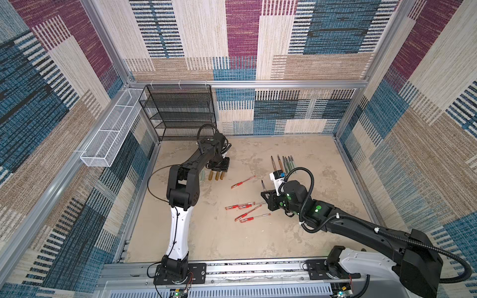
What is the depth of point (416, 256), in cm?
40.7
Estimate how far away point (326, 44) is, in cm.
83.4
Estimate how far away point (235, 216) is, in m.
0.895
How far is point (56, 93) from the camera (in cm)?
58.6
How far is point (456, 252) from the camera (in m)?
0.587
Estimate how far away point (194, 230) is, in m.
0.863
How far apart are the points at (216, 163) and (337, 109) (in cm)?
79.1
